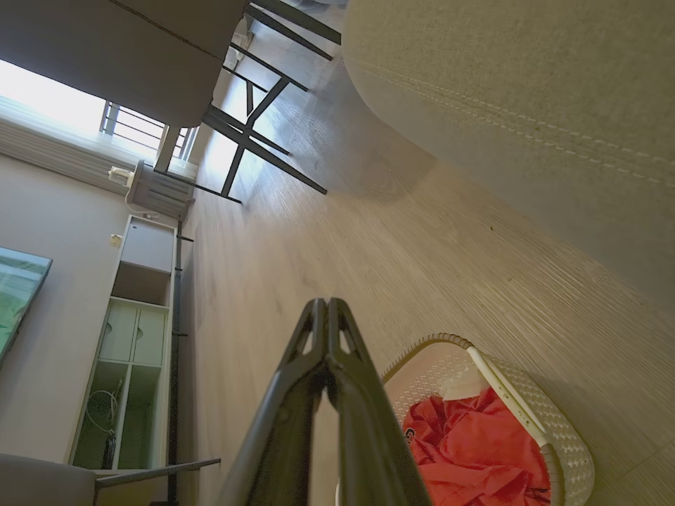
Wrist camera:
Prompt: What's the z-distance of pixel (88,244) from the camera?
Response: Maybe 274.0cm.

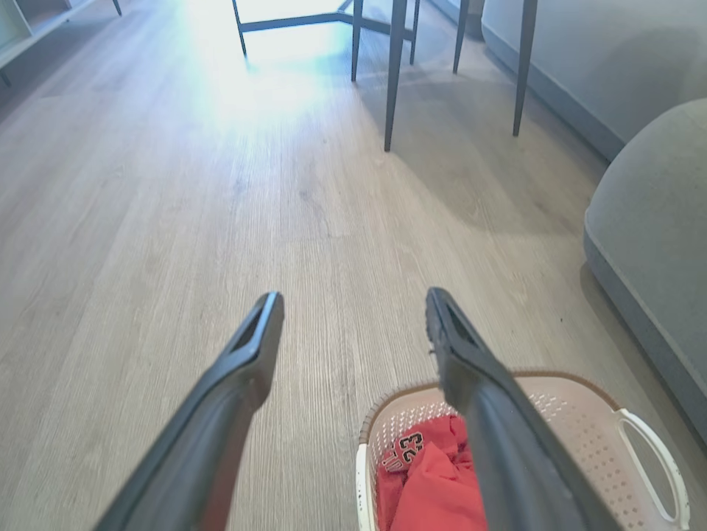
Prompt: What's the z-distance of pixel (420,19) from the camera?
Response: Maybe 177.7cm.

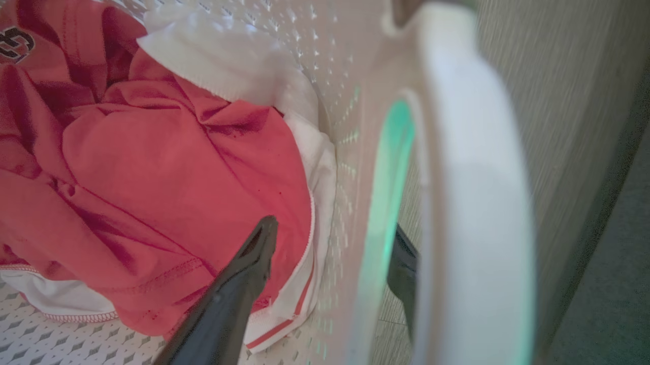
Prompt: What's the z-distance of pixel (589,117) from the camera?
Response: Maybe 19.3cm.

